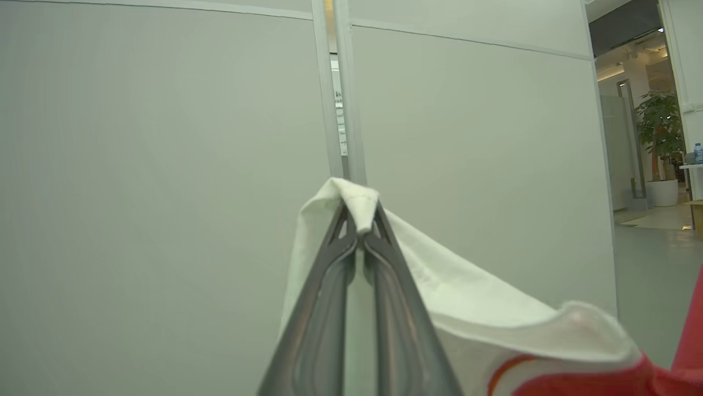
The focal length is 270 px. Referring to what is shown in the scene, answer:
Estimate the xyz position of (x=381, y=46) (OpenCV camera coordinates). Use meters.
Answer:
(0.073, -0.363, 0.679)

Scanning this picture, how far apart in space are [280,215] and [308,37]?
1.357 feet

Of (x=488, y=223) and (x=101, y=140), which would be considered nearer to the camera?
(x=101, y=140)

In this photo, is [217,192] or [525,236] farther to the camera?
[525,236]

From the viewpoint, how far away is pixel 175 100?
51.3 cm

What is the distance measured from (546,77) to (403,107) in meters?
0.57

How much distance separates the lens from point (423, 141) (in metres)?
0.69

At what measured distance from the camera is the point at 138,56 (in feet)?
1.63

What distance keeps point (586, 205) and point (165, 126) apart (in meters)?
1.22

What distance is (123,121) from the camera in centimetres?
48.1

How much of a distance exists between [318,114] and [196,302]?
456mm

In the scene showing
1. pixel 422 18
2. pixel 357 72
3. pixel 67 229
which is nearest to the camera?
pixel 67 229

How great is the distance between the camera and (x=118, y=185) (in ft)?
1.54

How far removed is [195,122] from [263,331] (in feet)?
1.44

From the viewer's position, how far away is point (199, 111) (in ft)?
1.73

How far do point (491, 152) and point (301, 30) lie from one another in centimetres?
59.8

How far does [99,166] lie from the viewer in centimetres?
46.1

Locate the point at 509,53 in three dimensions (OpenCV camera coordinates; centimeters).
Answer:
(49.3, -42.4, 82.6)

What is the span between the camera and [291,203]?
1.872 ft

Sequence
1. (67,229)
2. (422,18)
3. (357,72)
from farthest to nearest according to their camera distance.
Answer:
(422,18) > (357,72) > (67,229)

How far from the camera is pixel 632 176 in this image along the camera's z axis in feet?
11.25

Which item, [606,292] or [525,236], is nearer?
[525,236]

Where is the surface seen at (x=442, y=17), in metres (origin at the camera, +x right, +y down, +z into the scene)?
(0.255, -0.490, 0.754)
